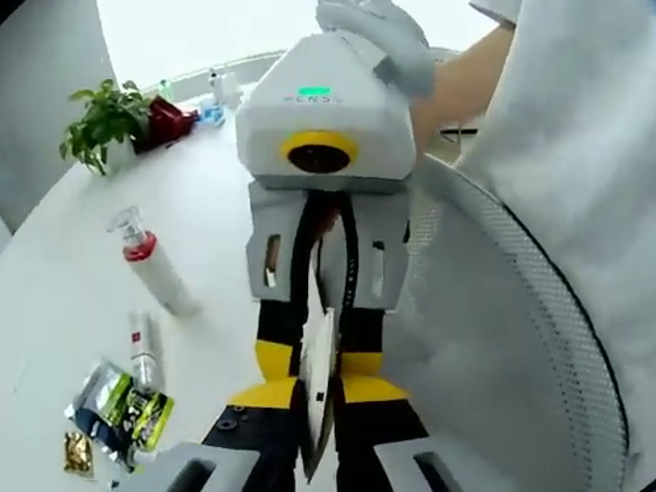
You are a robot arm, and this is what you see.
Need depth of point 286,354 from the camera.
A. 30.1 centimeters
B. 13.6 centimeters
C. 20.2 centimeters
B. 13.6 centimeters
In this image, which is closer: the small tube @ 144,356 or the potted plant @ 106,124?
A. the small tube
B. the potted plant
A. the small tube
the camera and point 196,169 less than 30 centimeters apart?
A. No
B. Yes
A. No
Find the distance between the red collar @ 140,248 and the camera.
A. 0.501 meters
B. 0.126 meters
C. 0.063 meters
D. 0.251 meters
D. 0.251 meters
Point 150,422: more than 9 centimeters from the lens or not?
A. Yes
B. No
A. Yes
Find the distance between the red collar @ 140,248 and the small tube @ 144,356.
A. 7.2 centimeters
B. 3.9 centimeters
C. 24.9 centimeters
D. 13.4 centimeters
D. 13.4 centimeters
